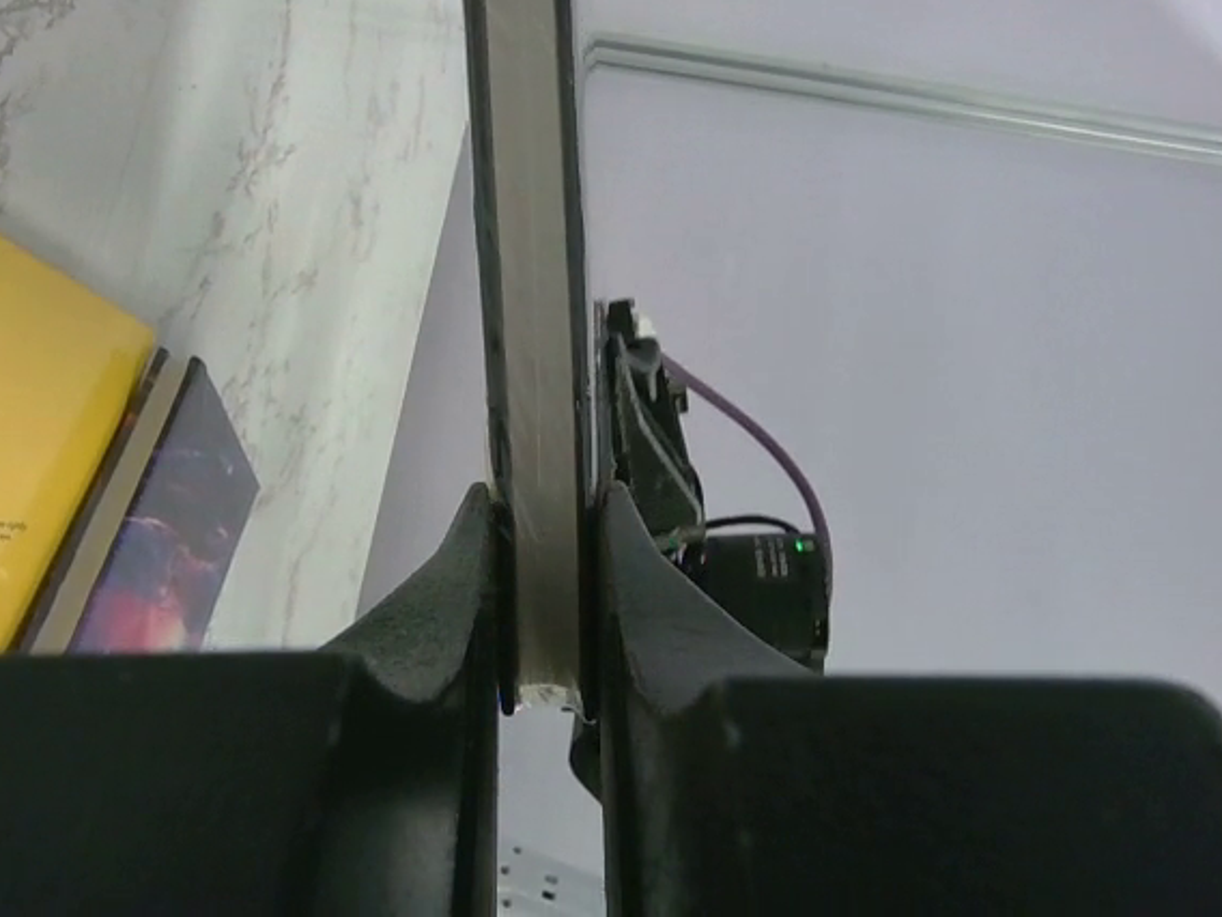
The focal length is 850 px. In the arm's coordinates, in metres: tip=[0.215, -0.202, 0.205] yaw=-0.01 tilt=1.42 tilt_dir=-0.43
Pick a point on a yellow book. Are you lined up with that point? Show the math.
Yellow book: at (1, 369)
Where the gripper would land if lowered straight down: left of the picture
Gap right in the picture ≈ 0.031 m
Gap up in the picture ≈ -0.100 m
Picture right, in the arm's axes = (cos(yaw), sin(yaw)) = (cos(-0.01), sin(-0.01)) = (1.000, -0.010)
Picture up, in the arm's axes = (-sin(yaw), cos(yaw)) = (0.010, 1.000)
Move = gap right × picture right + gap up × picture up = 0.031 × (1.000, -0.010) + (-0.100) × (0.010, 1.000) = (0.030, -0.100) m
Target = tip + move = (0.215, -0.202) + (0.030, -0.100) = (0.245, -0.302) m
Distance to move = √(0.030² + (-0.100)²) = 0.104 m
Lined up (within 0.02 m)? 0.104 ≥ 0.02, so no
